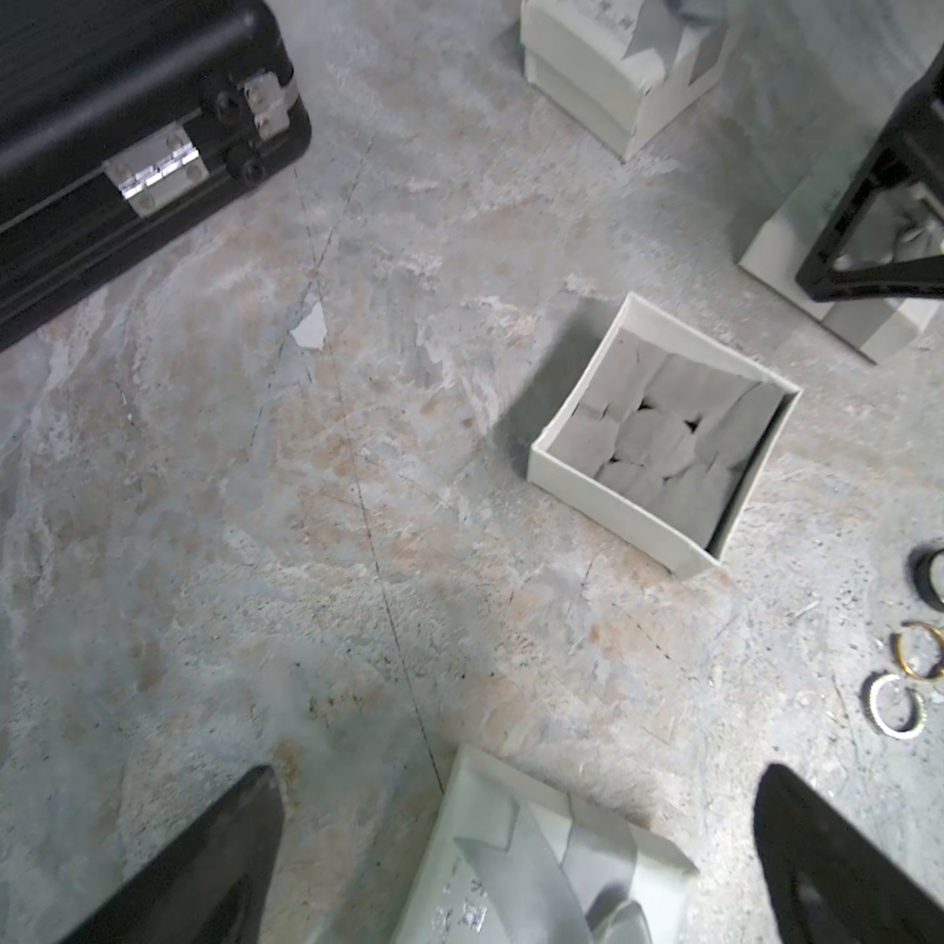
From the fingertips, how far forward (along the gripper axis) is the white box at pixel <629, 519>? Measure in cm.
The white box at pixel <629, 519>: 9.9 centimetres.

left or right of the gripper, the white box at pixel <629, 519>?
I'd say right.

